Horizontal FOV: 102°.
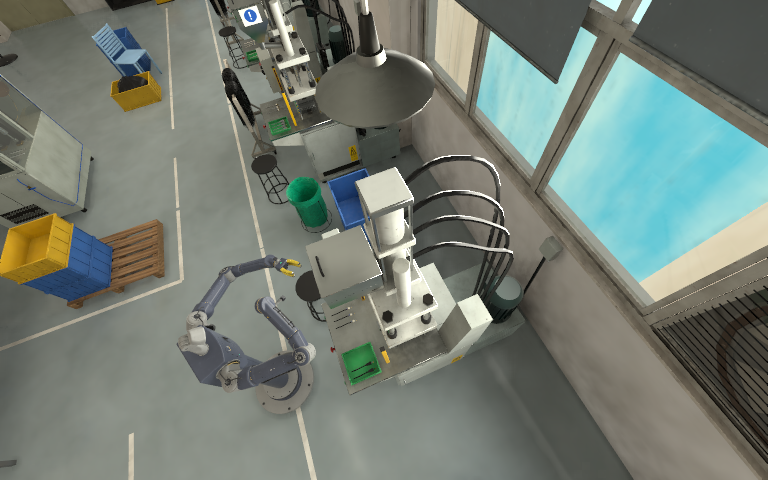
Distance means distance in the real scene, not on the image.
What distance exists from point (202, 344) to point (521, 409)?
251.6cm

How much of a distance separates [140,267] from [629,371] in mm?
4646

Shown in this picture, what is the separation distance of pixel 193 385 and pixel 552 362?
335.1 cm

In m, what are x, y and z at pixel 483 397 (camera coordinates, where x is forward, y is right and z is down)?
(2.737, 0.867, 1.373)

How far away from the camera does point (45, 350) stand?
329.7cm

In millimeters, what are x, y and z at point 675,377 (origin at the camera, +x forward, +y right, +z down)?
(1663, 1544, 728)

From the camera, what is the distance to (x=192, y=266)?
3.667 meters

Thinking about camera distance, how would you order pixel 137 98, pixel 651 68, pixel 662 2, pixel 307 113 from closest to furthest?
pixel 662 2 < pixel 651 68 < pixel 307 113 < pixel 137 98

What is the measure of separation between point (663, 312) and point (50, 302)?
5624mm

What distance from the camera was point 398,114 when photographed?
0.799 metres

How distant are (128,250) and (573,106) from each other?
4.601 meters

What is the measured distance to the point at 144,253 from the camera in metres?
3.675

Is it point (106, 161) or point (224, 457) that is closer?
point (224, 457)

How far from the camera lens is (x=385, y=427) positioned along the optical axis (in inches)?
105.73

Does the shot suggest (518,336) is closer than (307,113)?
Yes

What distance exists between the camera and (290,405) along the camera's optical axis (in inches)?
109.94

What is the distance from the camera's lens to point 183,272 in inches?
143.15

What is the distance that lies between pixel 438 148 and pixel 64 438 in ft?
15.021

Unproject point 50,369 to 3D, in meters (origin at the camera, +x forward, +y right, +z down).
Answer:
(3.190, -3.388, 1.316)

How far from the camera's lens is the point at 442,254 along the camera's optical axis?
347.1 cm

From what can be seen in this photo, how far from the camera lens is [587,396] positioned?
8.384ft

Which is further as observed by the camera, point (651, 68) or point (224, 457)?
point (224, 457)

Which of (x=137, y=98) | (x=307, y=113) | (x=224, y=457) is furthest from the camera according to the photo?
(x=137, y=98)
